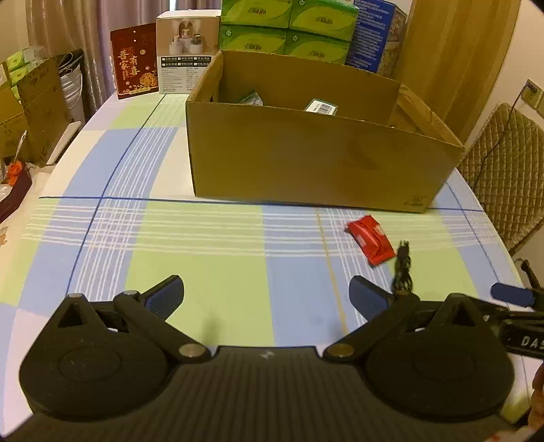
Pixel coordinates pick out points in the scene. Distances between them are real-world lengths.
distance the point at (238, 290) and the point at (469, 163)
roughly 99.8 cm
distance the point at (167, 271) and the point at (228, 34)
roughly 44.7 cm
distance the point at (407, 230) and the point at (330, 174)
roughly 14.8 cm
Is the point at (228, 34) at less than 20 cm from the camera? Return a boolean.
False
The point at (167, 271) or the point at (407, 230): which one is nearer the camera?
The point at (167, 271), I think.
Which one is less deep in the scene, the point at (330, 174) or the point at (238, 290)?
The point at (238, 290), it seems.
